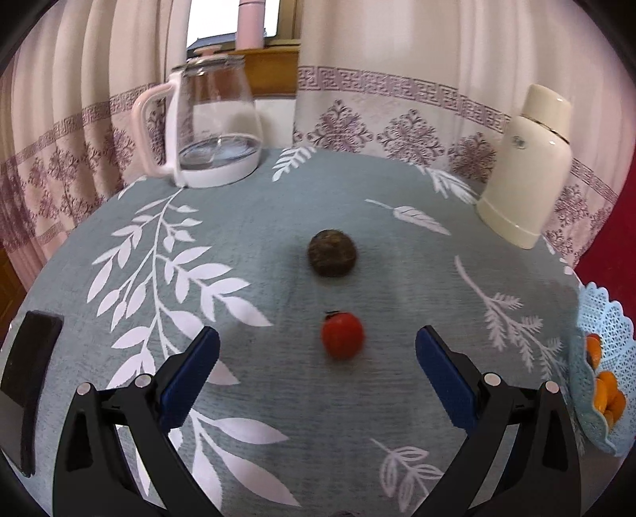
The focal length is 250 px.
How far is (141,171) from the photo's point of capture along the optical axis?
18.16 inches

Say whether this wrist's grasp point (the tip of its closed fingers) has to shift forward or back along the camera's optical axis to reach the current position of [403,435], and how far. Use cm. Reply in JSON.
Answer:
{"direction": "back", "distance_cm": 1.9}

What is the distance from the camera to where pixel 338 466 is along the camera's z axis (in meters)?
0.098

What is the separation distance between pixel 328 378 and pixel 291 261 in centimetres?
10.8

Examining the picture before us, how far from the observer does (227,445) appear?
10.1cm

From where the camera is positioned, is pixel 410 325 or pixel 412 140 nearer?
pixel 410 325

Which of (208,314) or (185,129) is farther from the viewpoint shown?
(185,129)

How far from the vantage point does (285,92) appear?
0.430 m

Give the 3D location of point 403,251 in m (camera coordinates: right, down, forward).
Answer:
(0.087, -0.008, 0.232)

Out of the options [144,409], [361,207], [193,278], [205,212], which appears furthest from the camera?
[361,207]

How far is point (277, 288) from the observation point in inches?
7.54

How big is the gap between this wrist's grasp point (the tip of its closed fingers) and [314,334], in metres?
0.038

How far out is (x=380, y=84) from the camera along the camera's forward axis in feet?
1.264

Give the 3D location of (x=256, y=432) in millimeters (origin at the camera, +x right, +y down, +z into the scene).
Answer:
(-33, 97, 111)

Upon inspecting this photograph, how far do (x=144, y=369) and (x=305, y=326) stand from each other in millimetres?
121

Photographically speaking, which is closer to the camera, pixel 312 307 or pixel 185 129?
pixel 312 307

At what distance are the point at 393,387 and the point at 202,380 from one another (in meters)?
0.114

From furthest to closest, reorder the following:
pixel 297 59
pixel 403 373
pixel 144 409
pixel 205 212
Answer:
pixel 297 59 → pixel 205 212 → pixel 403 373 → pixel 144 409

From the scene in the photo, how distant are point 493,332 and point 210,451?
228 mm

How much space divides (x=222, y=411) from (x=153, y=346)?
2.77 inches

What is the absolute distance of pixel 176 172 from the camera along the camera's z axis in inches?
11.45

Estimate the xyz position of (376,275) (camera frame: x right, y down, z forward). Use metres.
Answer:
(0.053, 0.013, 0.209)

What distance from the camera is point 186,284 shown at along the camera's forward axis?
0.184m

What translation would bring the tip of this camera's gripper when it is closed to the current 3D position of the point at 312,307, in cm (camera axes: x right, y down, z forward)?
(-0.2, 0.0, 5.1)

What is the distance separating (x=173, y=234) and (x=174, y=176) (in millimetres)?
128

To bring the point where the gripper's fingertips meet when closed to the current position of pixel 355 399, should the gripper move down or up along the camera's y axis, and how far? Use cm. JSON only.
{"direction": "down", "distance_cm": 5.0}

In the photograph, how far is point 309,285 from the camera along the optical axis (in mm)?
196
